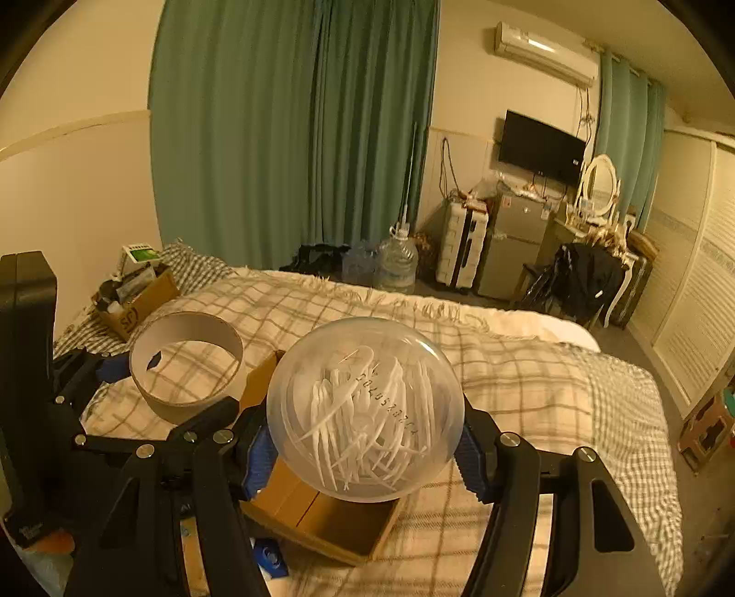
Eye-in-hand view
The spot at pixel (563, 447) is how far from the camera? Somewhere near 274 mm.
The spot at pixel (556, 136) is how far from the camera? Somewhere near 1510 mm.
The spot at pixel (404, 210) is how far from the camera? Somewhere near 2222 mm.
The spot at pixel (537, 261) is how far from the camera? Somewhere near 1785 mm.
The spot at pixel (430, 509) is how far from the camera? Somewhere near 262 mm.
